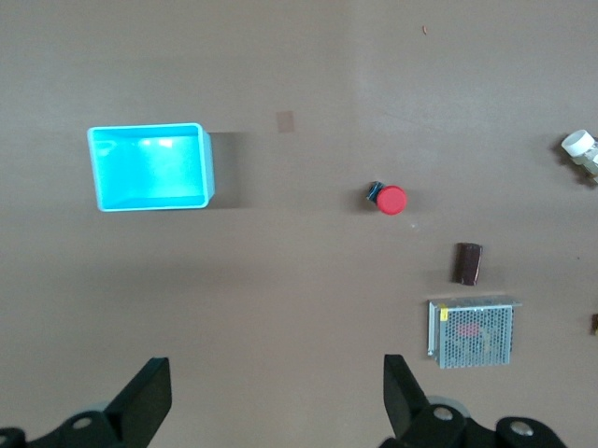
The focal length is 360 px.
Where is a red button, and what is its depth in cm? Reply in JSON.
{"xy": [391, 201], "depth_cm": 46.9}
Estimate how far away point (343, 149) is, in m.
0.531
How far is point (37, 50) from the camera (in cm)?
50.1
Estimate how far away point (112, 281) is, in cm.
56.7
